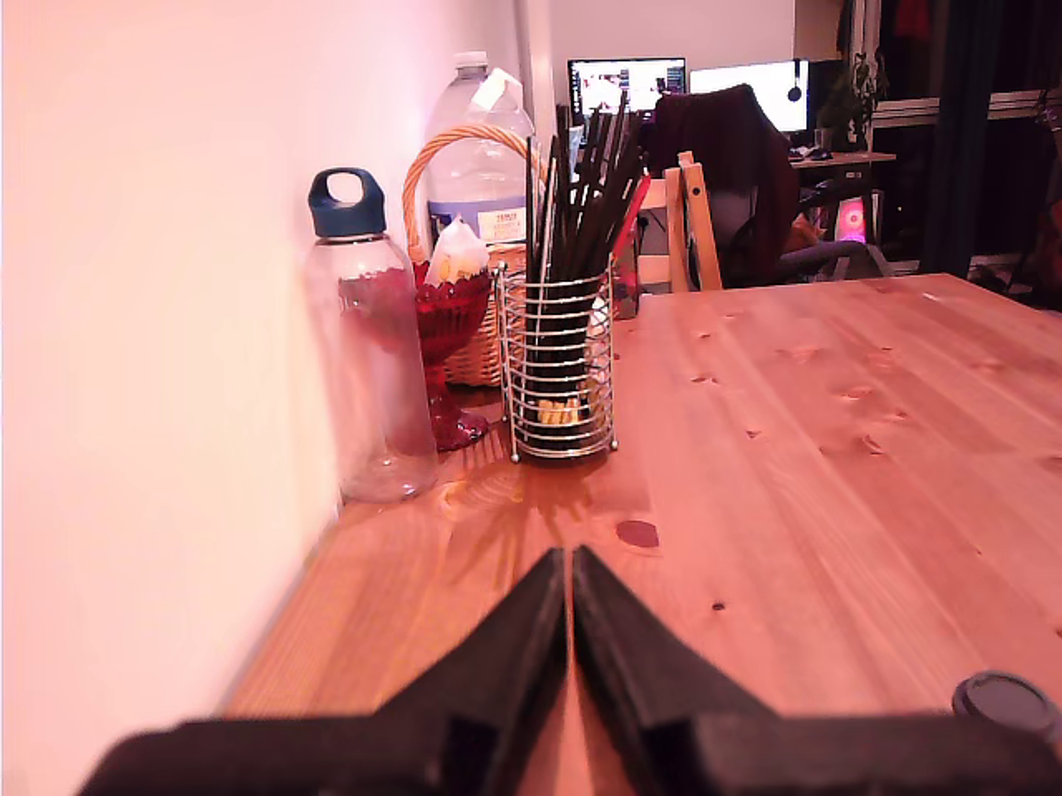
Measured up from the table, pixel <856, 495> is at 0 millimetres.
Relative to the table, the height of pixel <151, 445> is 139 millimetres.
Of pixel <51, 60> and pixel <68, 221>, pixel <51, 60> is higher.
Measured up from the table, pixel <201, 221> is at 234 millimetres.
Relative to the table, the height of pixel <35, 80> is 302 millimetres.
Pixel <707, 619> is 0 millimetres above the table.
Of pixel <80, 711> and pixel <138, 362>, pixel <80, 711> is lower.
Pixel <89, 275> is 224 millimetres above the table.
